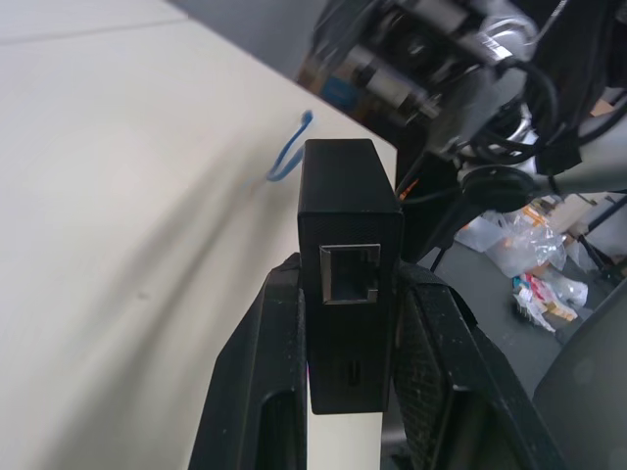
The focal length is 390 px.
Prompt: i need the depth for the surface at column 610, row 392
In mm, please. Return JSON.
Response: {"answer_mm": 245}

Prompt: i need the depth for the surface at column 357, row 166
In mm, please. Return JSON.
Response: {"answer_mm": 96}

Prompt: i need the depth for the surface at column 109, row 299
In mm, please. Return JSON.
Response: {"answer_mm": 211}

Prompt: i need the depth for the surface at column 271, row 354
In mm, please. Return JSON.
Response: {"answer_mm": 62}

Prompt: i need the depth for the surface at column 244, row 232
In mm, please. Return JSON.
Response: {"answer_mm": 309}

